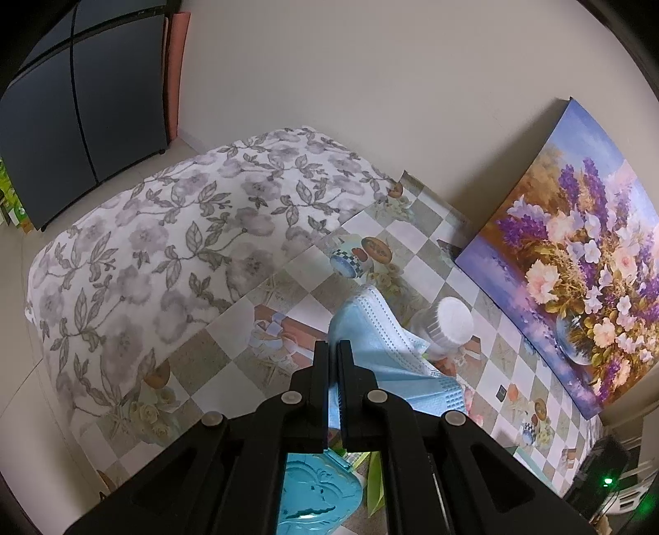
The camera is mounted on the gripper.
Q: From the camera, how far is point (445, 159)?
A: 42.5 centimeters.
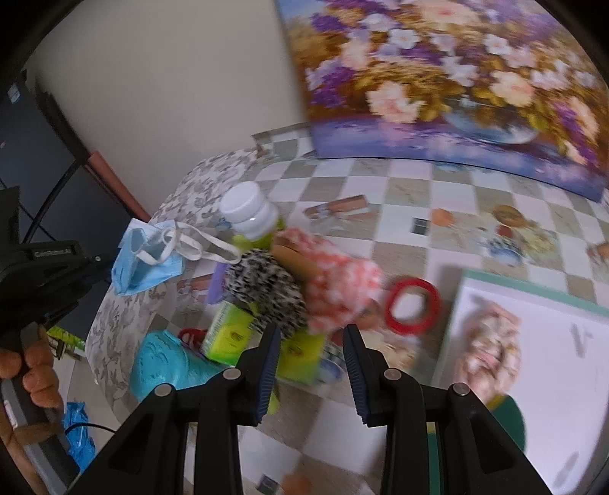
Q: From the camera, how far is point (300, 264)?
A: 21.1 centimeters.
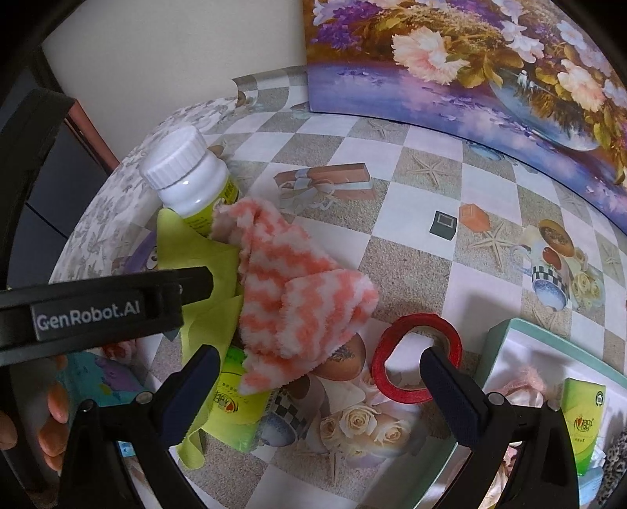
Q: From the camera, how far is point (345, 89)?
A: 23.5 centimeters.
